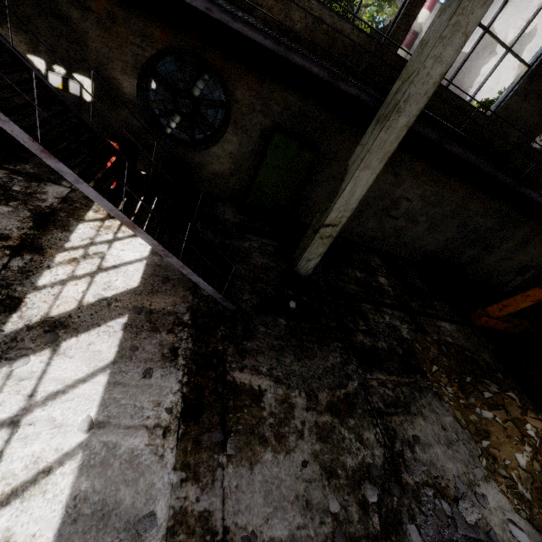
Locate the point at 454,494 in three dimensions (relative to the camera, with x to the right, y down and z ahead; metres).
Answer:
(2.86, 3.49, 4.23)

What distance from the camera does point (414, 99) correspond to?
178 inches

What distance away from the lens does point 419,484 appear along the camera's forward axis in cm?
411

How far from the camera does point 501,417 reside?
5.41 m

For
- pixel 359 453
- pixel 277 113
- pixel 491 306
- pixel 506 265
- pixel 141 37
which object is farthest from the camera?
pixel 506 265

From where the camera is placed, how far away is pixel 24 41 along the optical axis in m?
5.60

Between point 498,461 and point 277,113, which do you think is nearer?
point 498,461

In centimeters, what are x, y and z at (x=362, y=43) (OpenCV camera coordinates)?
(215, -532, 634)

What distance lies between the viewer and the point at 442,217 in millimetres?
10047

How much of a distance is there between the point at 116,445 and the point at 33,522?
2.53ft

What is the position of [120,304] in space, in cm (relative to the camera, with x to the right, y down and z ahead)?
(-237, 53, 428)

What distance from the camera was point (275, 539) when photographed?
296 cm

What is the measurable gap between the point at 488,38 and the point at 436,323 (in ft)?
326

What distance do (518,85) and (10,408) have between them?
12.4 metres

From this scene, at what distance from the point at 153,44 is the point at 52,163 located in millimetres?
4612

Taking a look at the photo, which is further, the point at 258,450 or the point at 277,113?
the point at 277,113

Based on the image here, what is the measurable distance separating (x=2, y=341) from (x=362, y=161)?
6.06 m

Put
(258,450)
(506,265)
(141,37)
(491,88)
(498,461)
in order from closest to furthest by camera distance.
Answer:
(258,450) < (498,461) < (141,37) < (506,265) < (491,88)

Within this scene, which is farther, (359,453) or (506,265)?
(506,265)

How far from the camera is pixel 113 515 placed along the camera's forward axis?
2.60 m

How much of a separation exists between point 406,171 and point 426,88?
15.0 feet

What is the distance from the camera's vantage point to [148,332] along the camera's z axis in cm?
412

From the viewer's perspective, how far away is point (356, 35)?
624 cm
